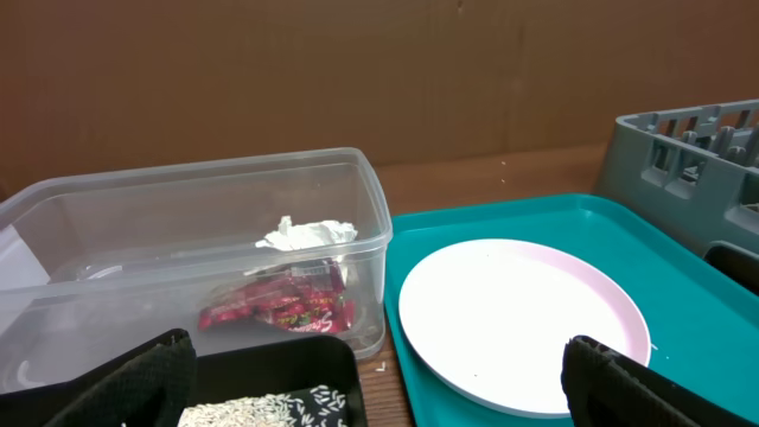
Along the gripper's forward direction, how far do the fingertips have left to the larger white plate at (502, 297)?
~7.9 inches
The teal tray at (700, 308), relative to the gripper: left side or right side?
right
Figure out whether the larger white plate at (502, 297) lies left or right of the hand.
right
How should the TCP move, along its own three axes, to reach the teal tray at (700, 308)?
10.8 inches to the right; 5.7 inches down; 7.4 inches forward
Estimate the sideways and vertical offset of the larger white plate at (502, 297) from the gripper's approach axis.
4.2 inches to the right; 5.6 inches down
